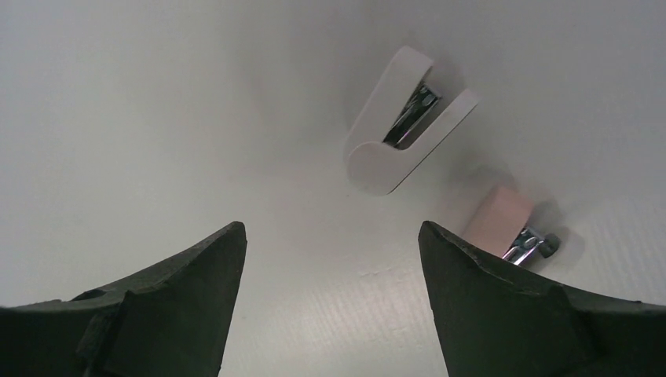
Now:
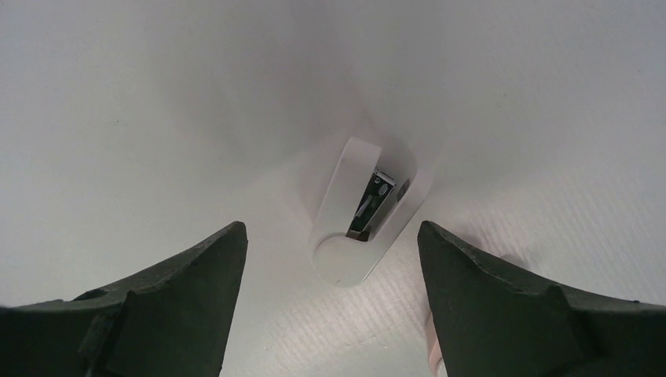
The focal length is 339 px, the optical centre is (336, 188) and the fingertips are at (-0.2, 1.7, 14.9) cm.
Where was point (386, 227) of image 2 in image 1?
[424, 136]
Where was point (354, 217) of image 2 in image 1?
[394, 125]
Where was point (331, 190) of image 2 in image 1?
[373, 98]
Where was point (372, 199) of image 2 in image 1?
[415, 108]
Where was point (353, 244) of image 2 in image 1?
[388, 152]
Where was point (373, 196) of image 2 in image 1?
[416, 106]
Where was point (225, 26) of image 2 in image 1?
out of view
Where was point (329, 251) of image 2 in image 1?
[363, 157]
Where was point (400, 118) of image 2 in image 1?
[457, 34]
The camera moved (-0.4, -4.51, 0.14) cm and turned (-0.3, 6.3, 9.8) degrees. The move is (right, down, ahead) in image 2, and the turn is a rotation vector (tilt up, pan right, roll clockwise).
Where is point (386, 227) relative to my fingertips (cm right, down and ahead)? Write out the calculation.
In image 1: (424, 136)
Lens distortion: small
With the camera's turn undone = (424, 136) rotated by (0.3, -6.3, -9.8) degrees = (375, 124)
Disparity in y = 124 - 227 = -103 px
Pixels from centre = 124 - 188 = -64 px
Depth = (focal length * move down - pixels from centre * move ahead) / disparity = (339 * (-4.51) - (-64) * 0.14) / (-103) = (-1528.89 - (-8.96)) / (-103) = -1519.93 / (-103) = 14.8 cm
Right of the camera = (x - centre x) * depth / focal length = (386 - 336) * 14.8 / 339 = 2.2 cm
Down from the camera = (y - centre y) * depth / focal length = (227 - 188) * 14.8 / 339 = 1.7 cm
From the fingertips = (right, down, depth) - fingertips = (2.2, 1.7, 14.8) - (-0.2, 1.7, 14.9) = (2.4, 0.0, -0.1) cm
Between the fingers? maybe
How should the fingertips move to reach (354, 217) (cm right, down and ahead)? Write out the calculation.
In image 1: (394, 125)
Lens distortion: small
With the camera's turn undone = (394, 125) rotated by (0.3, -6.3, -9.8) degrees = (345, 118)
Disparity in y = 118 - 217 = -99 px
Pixels from centre = 118 - 188 = -70 px
Depth = (focal length * move down - pixels from centre * move ahead) / disparity = (339 * (-4.51) - (-70) * 0.14) / (-99) = (-1528.89 - (-9.8)) / (-99) = -1519.09 / (-99) = 15.3 cm
Right of the camera = (x - centre x) * depth / focal length = (354 - 336) * 15.3 / 339 = 0.8 cm
Down from the camera = (y - centre y) * depth / focal length = (217 - 188) * 15.3 / 339 = 1.3 cm
From the fingertips = (right, down, depth) - fingertips = (0.8, 1.3, 15.3) - (-0.2, 1.7, 14.9) = (1.0, -0.4, 0.4) cm
Between the fingers? maybe
